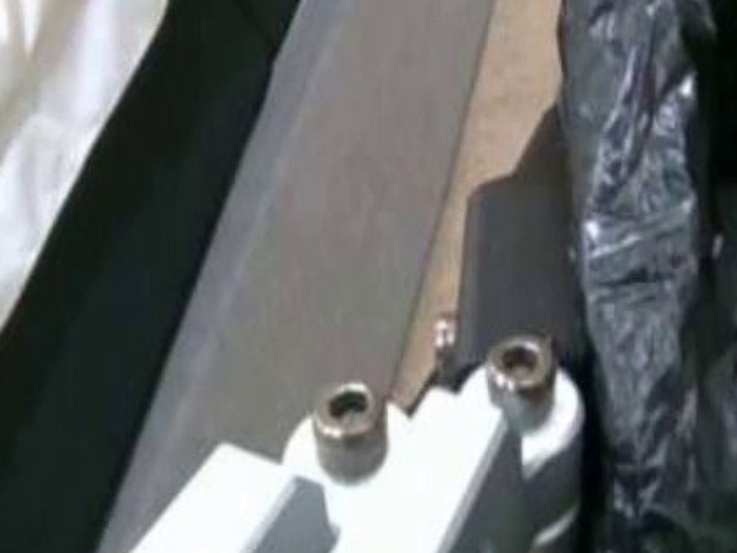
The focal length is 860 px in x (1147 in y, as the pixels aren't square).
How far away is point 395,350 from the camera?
69.4cm

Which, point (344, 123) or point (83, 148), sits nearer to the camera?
point (83, 148)

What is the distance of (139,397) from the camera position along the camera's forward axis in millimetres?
501

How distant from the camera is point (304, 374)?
60.0 centimetres

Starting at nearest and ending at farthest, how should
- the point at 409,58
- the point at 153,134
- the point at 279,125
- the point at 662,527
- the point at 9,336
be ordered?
the point at 662,527, the point at 9,336, the point at 153,134, the point at 279,125, the point at 409,58

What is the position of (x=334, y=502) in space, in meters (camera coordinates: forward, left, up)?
(0.092, 0.003, -0.017)

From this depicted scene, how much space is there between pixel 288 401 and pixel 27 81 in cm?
23.0

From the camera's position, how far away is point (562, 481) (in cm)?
9.2

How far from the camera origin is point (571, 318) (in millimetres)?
101

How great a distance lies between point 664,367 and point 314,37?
1.930ft

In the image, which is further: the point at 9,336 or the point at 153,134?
the point at 153,134

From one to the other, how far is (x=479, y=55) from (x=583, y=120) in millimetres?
772

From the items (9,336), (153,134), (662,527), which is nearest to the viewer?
(662,527)

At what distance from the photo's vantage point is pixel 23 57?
0.414 meters

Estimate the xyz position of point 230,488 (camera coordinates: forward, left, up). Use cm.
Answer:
(8.8, 1.3, -1.5)

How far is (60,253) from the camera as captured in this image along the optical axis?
1.532 feet

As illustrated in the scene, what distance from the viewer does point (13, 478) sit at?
0.434 meters

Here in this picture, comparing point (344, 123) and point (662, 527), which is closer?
point (662, 527)

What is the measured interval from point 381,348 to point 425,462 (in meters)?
0.592

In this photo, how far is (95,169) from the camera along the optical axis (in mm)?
491

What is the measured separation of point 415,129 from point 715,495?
0.664 meters

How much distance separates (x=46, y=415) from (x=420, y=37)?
42.5cm

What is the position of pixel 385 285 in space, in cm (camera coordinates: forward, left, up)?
(68.5, -1.6, -0.4)
